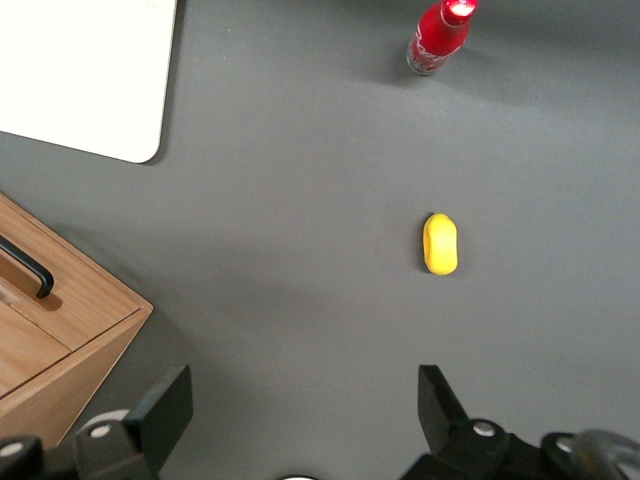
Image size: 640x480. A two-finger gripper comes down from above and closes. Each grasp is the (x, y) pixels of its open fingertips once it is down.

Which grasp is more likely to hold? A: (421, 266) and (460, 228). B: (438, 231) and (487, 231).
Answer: A

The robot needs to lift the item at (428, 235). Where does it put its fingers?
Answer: [[416, 244], [458, 241]]

